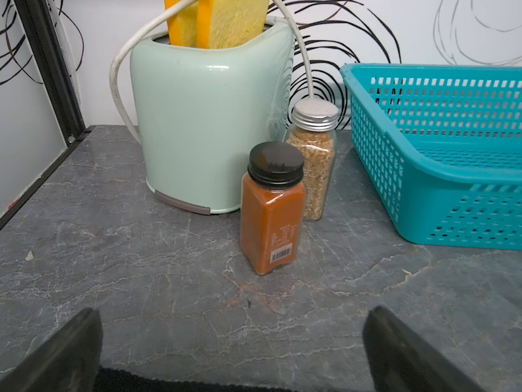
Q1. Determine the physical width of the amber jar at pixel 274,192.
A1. 49mm wide.

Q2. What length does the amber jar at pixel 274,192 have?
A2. My estimate is 103mm.

